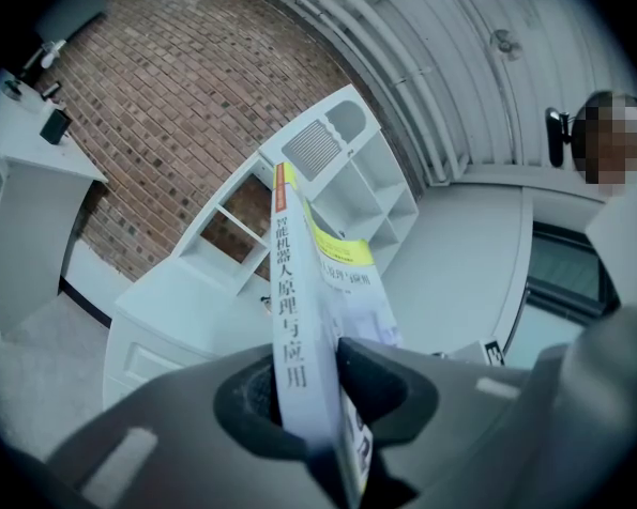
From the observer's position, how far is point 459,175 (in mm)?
1109

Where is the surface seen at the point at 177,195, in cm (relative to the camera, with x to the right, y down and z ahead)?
(-72.5, -31.0, 65.0)

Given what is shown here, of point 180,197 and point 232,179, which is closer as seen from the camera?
point 232,179

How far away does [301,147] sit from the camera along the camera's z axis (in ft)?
2.003

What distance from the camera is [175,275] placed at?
0.402 metres

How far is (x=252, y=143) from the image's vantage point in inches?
30.25

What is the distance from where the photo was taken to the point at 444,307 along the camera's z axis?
77.5cm

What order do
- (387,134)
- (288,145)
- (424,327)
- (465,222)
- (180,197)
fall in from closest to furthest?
(288,145) → (180,197) → (424,327) → (465,222) → (387,134)

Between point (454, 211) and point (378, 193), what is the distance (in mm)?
794

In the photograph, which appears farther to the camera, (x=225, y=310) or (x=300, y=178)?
(x=300, y=178)

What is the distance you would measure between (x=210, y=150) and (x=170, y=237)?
508 millimetres

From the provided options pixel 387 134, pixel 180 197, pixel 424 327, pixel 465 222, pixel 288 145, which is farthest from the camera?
pixel 387 134

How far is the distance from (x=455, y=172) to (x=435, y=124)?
0.466m

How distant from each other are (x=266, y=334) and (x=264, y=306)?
224 millimetres

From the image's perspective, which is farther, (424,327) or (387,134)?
(387,134)

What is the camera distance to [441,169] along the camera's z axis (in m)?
1.213

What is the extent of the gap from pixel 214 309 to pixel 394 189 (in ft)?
3.938

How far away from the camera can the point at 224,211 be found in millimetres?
540

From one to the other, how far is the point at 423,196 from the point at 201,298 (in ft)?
6.560

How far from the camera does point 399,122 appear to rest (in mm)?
1189

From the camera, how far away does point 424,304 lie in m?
0.857

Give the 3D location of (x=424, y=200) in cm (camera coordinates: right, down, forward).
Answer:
(109.3, -56.4, 145.4)

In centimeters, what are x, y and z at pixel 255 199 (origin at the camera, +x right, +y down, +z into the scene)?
(-35.5, -31.2, 85.3)
